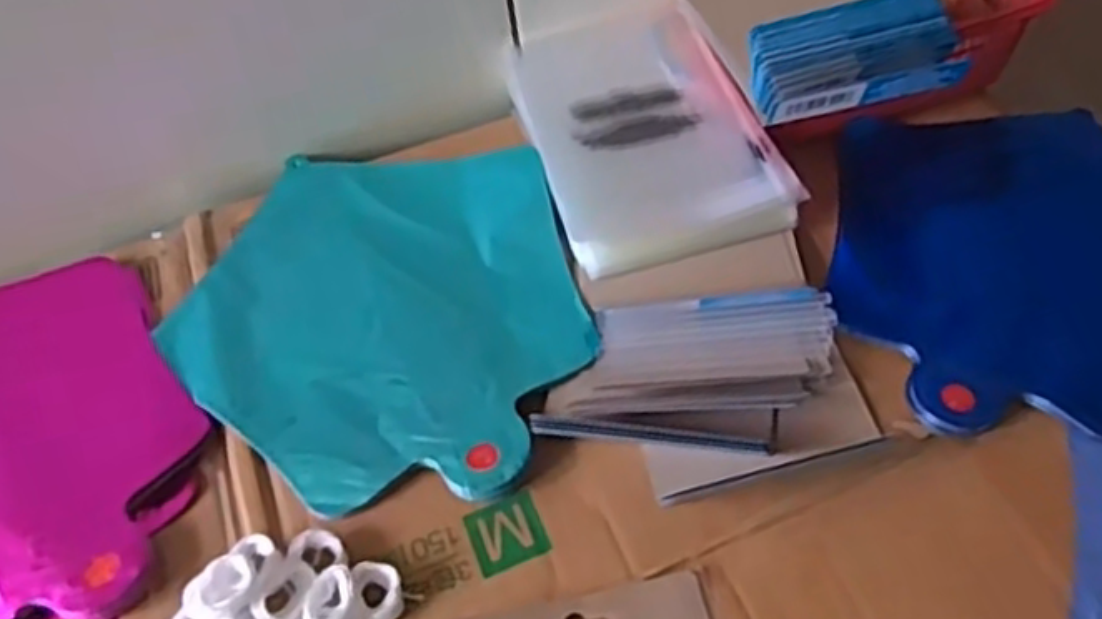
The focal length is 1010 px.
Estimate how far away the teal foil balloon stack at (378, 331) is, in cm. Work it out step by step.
Opposite edges: (155, 333), (599, 333)
Actual size ≈ 24.2 cm
Size in pixels = 599 - 155 = 444 px
Distance = focal length * actual size / size in pixels = 1010 * 24.2 / 444 = 55.0 cm
